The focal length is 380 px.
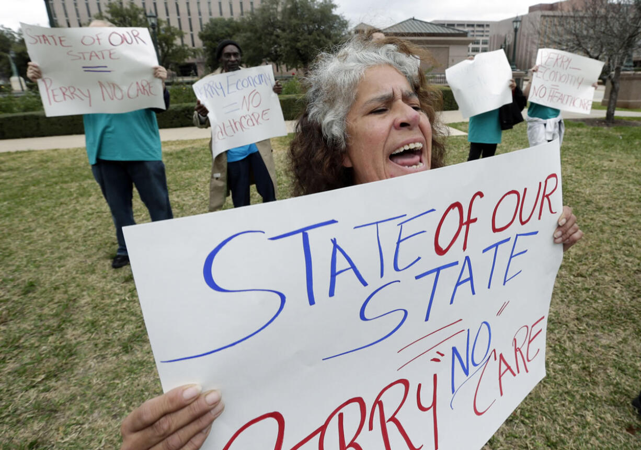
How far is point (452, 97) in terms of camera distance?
1549cm

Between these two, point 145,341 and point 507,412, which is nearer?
point 507,412

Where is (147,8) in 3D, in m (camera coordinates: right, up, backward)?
(-30.46, 38.15, -66.12)

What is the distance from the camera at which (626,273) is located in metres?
3.26

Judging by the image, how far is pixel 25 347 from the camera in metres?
2.67

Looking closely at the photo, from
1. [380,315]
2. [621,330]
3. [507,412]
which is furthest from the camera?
[621,330]

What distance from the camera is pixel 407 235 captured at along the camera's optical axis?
3.03 ft

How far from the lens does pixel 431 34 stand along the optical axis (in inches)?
1361

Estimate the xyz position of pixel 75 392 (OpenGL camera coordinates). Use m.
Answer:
(-1.48, -1.01, -2.26)

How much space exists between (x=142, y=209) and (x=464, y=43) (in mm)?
38638

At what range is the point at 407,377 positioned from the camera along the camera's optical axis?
951mm

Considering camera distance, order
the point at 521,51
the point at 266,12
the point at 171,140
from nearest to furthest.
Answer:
the point at 171,140, the point at 266,12, the point at 521,51

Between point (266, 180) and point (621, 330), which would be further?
point (266, 180)

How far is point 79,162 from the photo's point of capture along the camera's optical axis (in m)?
8.71

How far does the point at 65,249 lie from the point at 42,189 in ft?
10.7

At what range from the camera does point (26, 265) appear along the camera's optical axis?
3.90m

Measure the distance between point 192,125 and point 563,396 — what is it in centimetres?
1411

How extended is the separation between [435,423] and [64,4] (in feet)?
283

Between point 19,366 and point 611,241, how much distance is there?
5.17 meters

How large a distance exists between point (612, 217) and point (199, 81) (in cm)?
470

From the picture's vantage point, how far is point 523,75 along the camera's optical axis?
1428 cm

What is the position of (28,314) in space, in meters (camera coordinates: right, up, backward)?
(-2.38, -0.73, -3.05)

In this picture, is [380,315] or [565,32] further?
[565,32]
